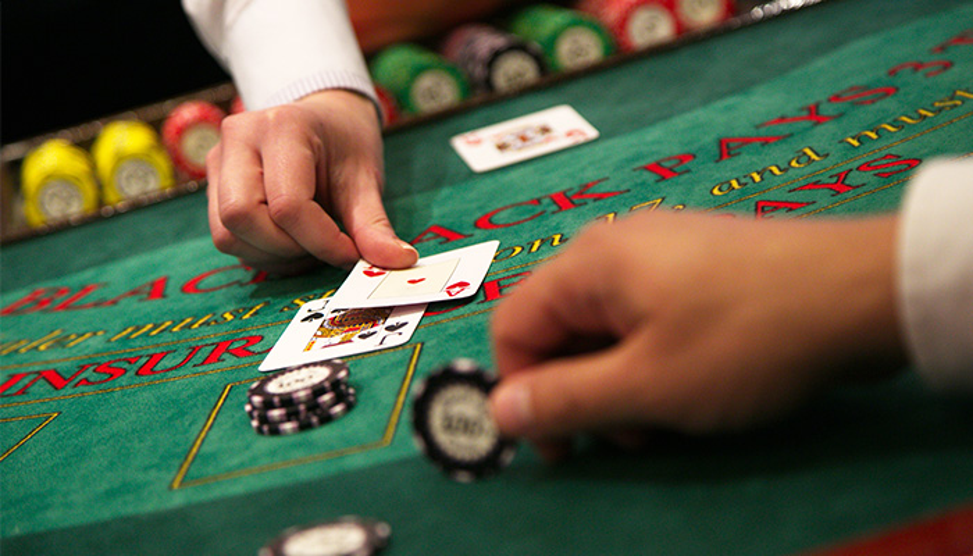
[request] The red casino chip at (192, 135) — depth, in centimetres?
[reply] 68.8
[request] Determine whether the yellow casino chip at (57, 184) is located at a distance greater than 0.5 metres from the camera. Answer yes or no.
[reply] yes
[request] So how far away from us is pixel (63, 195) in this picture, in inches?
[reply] 26.2
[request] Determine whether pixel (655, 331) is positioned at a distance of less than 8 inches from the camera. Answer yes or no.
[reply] no
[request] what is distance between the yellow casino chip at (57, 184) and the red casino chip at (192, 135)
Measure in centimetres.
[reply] 7.8
